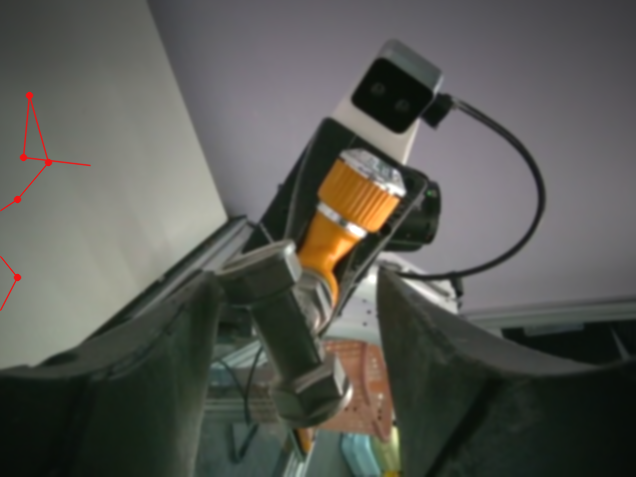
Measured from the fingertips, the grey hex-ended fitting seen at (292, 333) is 30 mm away.
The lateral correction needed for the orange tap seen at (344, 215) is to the right.
